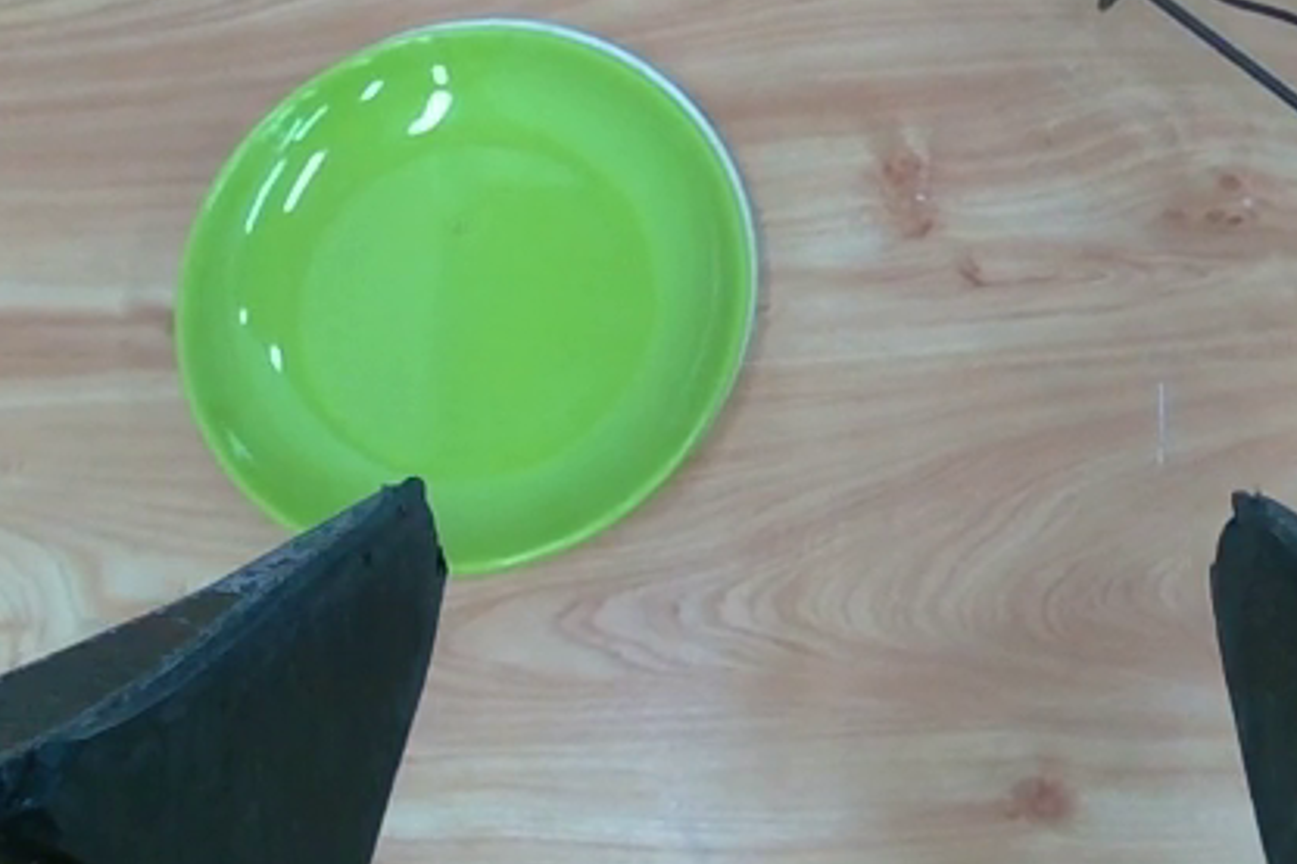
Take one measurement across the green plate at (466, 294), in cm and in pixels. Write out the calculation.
Physical span ~ 15.4 cm
Edge pixels: (198, 216), (743, 362)
Apparent span = sqrt((743 - 198)**2 + (362 - 216)**2) = 564 px
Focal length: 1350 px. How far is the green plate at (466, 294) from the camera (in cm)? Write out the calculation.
Depth = focal length * physical span / apparent span = 1350 * 15.4 / 564 = 36.9 cm
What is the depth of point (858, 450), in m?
0.37
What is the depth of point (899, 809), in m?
0.35
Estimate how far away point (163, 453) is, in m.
0.37
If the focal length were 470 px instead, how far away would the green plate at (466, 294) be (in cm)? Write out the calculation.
Depth = focal length * physical span / apparent span = 470 * 15.4 / 564 = 12.8 cm
